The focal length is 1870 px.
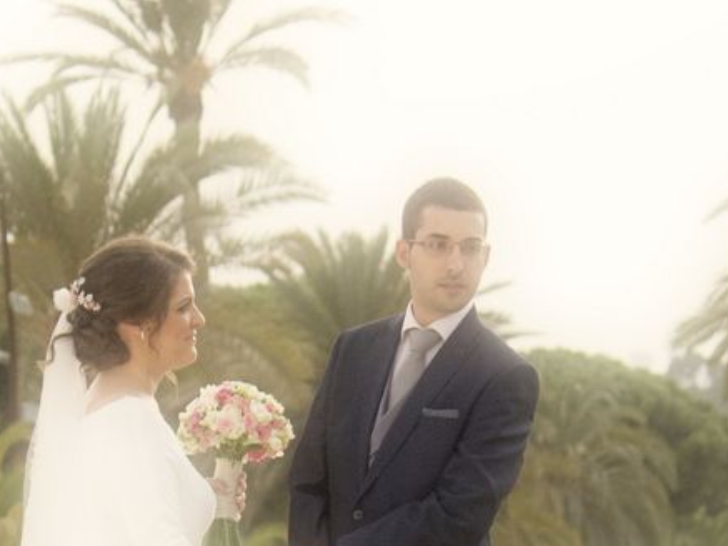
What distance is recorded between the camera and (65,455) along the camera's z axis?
455cm

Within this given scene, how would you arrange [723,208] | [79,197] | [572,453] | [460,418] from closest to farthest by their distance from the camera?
[460,418], [79,197], [723,208], [572,453]

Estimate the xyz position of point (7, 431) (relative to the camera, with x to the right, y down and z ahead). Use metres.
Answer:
(-3.82, 1.70, 19.94)

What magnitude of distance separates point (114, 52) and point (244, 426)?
24872mm

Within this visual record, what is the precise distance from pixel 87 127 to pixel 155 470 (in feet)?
59.7

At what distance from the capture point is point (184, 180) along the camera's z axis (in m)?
22.3

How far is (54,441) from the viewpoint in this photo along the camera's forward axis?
459 cm

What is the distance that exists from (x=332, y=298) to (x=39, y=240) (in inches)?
191

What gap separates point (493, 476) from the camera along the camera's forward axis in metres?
4.32

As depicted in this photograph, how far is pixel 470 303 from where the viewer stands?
15.0 ft

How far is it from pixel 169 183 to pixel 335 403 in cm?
1786

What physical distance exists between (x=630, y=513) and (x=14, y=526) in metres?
19.3

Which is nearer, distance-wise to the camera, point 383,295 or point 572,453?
point 383,295

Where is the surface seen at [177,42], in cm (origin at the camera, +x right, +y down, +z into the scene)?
(-291, -360, 2917)

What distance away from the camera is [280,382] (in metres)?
21.7

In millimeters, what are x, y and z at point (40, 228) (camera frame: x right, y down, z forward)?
(-3739, -511, 21558)

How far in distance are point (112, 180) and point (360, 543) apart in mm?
18099

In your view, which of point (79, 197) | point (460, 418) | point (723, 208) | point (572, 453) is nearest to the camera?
point (460, 418)

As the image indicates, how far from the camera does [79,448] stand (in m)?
4.50

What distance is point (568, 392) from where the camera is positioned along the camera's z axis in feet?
118

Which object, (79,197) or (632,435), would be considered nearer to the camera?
(79,197)

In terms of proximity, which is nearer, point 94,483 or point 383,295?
point 94,483

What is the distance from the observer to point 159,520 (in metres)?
4.39
